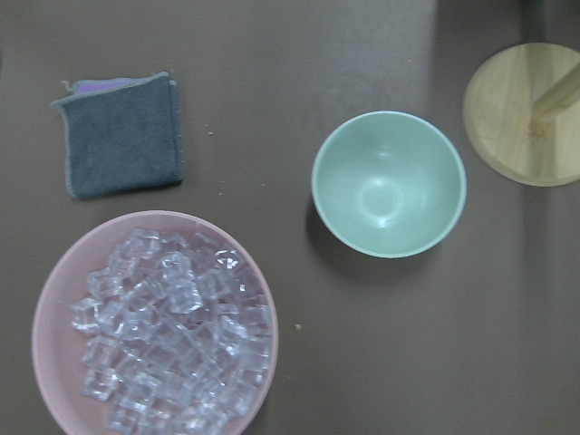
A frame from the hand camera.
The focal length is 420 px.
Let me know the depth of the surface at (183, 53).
Roughly 47.4 centimeters
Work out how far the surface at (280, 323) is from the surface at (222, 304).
Roughly 7.8 centimeters
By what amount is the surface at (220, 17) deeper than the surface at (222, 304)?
Roughly 11.3 centimeters
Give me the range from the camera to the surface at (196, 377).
Roughly 35.6 centimeters
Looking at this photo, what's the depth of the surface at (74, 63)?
Roughly 48.3 centimeters
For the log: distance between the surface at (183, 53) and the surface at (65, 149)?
Roughly 17.0 centimeters
